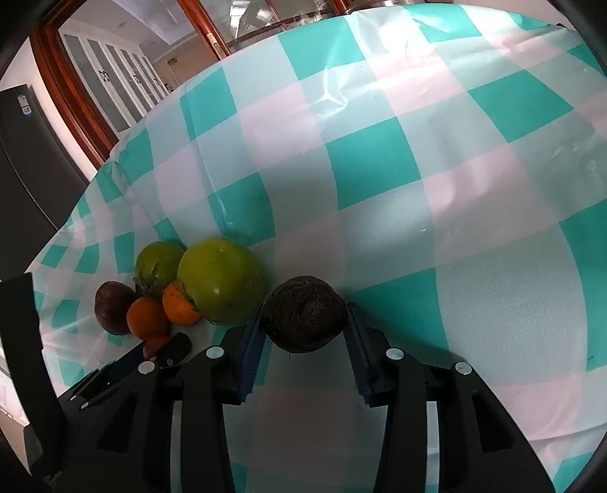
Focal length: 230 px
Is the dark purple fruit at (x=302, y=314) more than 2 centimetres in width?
yes
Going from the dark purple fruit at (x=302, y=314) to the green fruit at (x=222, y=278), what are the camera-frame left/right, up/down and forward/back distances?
4.8 centimetres to the left; 1.3 centimetres up; 2.7 centimetres forward
